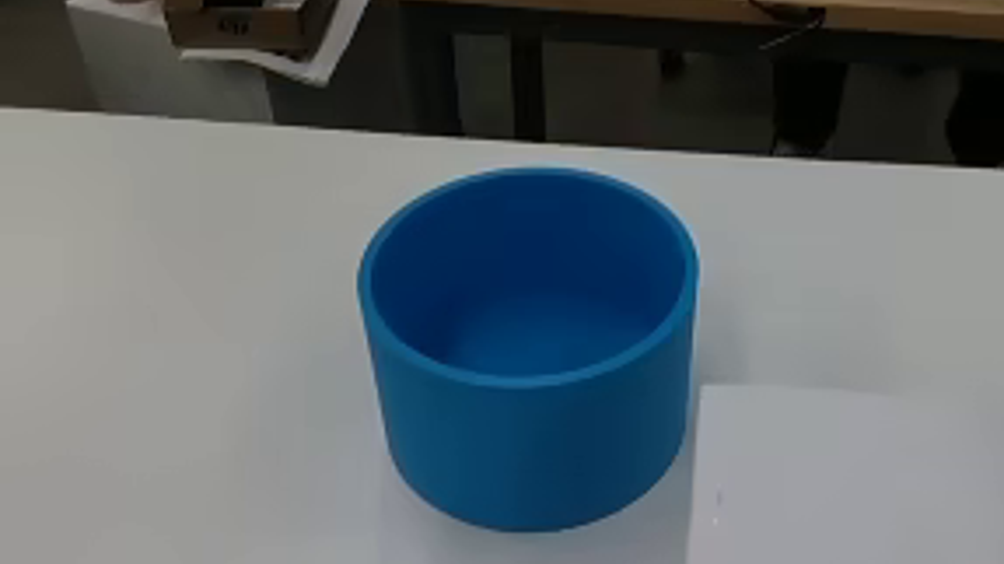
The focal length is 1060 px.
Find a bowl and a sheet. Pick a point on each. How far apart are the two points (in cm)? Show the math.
Bowl: pixel (522, 345), depth ≈ 60.7 cm
Sheet: pixel (876, 562), depth ≈ 30.1 cm
Offset in the image plane ≈ 12.4 cm
Depth offset = 60.7 - 30.1 = 30.6 cm
Straight-line distance = sqrt(offset in the image plane^2 + depth offset^2) = sqrt(12.4^2 + 30.6^2) = 33.0 cm
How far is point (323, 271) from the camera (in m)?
0.67
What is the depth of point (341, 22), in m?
1.62
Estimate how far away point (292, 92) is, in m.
1.63
